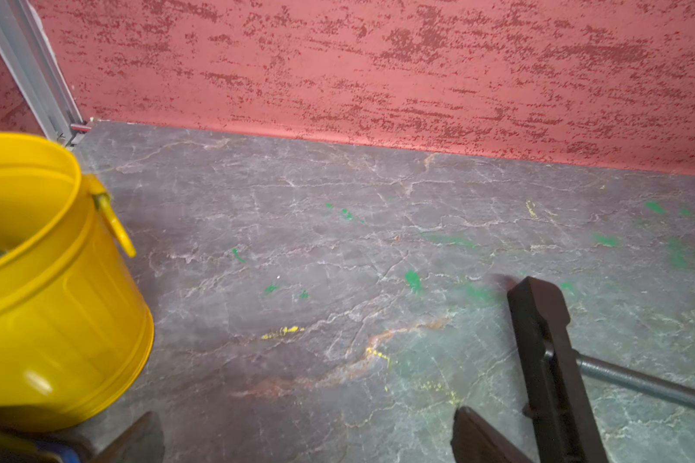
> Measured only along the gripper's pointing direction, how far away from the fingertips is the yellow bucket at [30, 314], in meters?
0.029
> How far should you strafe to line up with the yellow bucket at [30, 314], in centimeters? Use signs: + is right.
-10.6
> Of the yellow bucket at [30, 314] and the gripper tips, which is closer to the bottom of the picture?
the gripper tips
